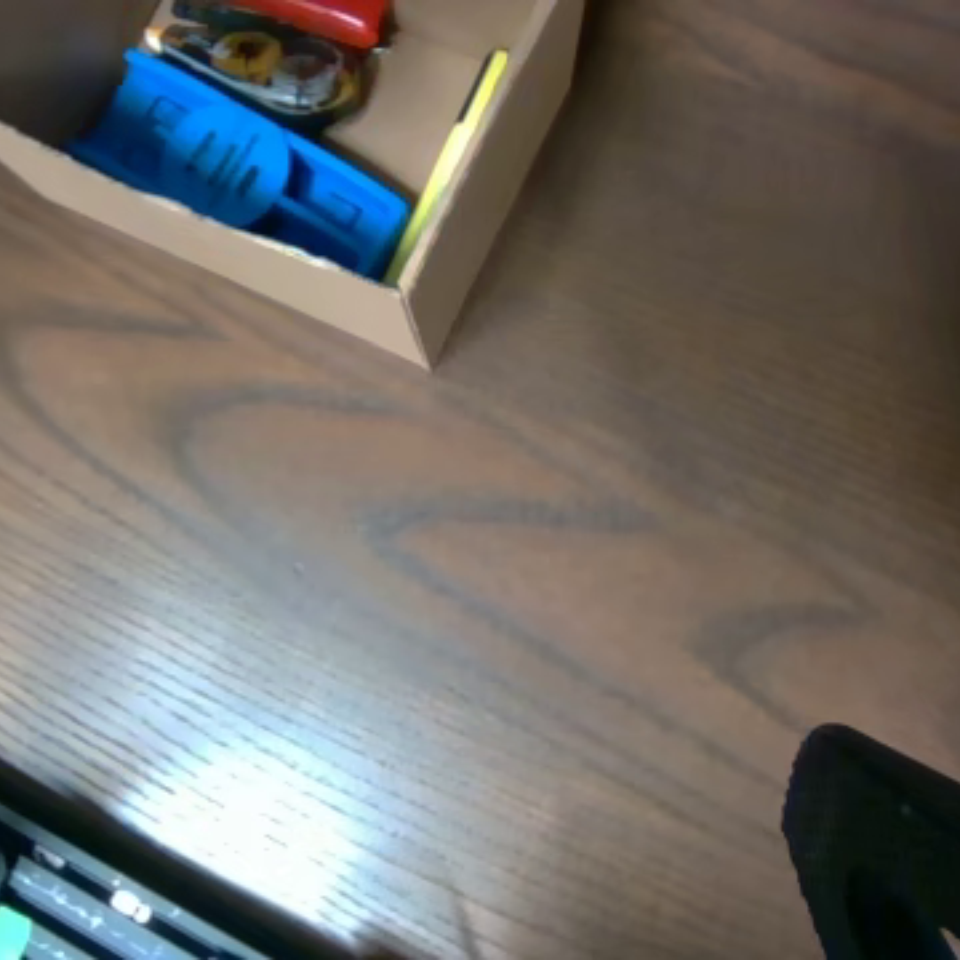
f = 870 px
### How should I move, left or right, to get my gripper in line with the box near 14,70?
Left

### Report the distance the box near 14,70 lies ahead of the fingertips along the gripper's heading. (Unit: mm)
295 mm

